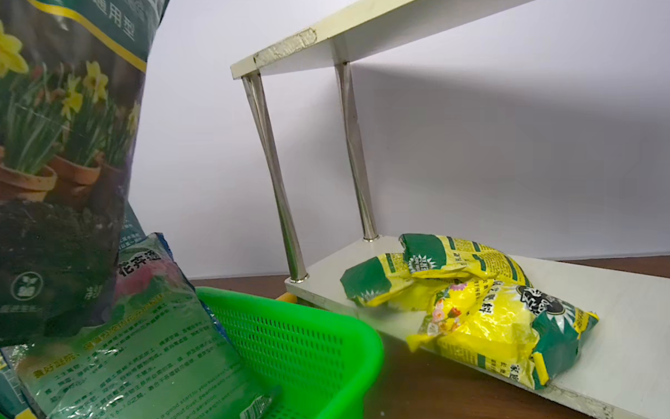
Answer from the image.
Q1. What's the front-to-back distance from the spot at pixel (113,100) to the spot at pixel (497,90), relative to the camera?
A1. 29.4 cm

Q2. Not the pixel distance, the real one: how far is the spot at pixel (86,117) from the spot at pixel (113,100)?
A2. 2.3 cm

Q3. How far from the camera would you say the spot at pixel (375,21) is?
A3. 32.4 cm

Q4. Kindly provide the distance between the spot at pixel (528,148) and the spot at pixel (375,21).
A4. 36.1 cm

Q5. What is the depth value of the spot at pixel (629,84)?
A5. 51.0 cm

